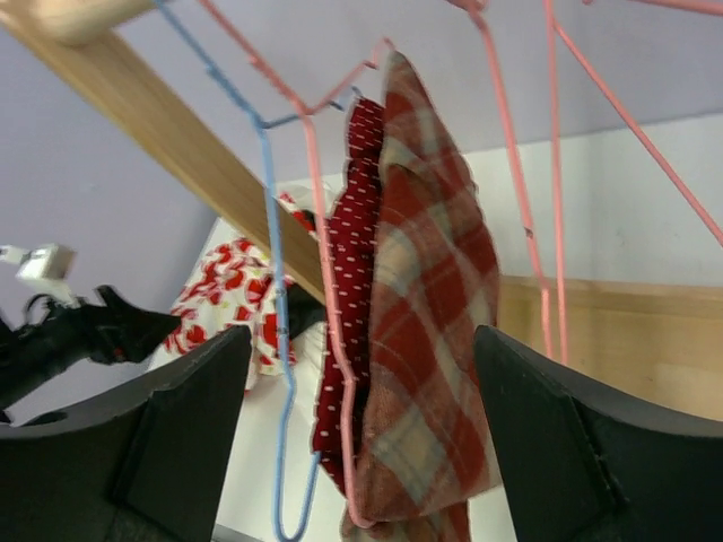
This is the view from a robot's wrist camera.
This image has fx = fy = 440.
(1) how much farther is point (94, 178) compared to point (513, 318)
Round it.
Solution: About 26 centimetres
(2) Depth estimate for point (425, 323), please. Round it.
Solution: About 30 centimetres
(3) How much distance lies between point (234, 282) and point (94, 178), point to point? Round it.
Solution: About 47 centimetres
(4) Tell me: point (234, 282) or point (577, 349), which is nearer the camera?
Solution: Point (577, 349)
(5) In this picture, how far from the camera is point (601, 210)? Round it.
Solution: About 65 centimetres
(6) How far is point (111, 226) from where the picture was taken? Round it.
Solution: About 91 centimetres
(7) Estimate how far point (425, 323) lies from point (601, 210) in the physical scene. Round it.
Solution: About 48 centimetres
